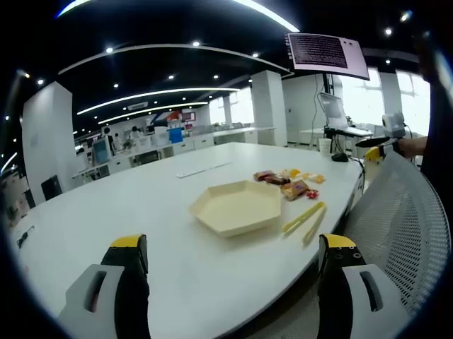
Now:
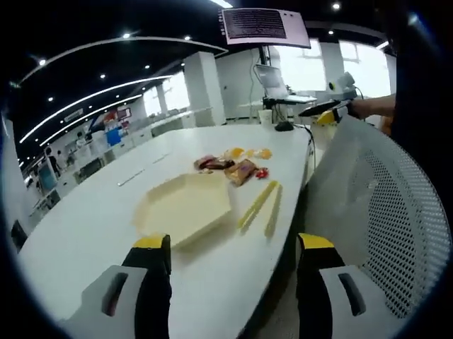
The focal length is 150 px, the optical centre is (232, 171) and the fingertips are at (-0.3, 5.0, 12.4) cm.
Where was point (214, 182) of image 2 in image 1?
[270, 192]
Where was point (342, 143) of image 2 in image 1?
[384, 177]
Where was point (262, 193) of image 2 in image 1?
[309, 210]
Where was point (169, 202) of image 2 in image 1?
[227, 200]
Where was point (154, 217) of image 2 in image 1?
[213, 209]
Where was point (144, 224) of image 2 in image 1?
[201, 213]
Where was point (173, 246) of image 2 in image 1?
[219, 233]
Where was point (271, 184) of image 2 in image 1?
[318, 204]
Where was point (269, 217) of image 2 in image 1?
[310, 229]
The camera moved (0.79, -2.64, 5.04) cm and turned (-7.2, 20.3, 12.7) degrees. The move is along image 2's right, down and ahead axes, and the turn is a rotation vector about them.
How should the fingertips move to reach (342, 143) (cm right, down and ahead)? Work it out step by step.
In image 1: (384, 177)
Lens distortion: too large to triangulate
Estimated depth ≈ 22.9 cm
Right of the camera ≈ 21.4 cm
Down from the camera ≈ -5.4 cm
Offset = (right, down, depth) − fingertips = (21.4, -5.4, 22.9) − (-0.3, 5.0, 12.4) = (21.7, -10.4, 10.5) cm
If I closed now, would that point be between the fingertips? no
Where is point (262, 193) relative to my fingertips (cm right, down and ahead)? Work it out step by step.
In image 1: (309, 210)
Lens distortion: too large to triangulate
Estimated depth ≈ 28.9 cm
Right of the camera ≈ 5.9 cm
Down from the camera ≈ 4.4 cm
Offset = (right, down, depth) − fingertips = (5.9, 4.4, 28.9) − (-0.3, 5.0, 12.4) = (6.2, -0.6, 16.5) cm
If I closed now, would that point be between the fingertips? no
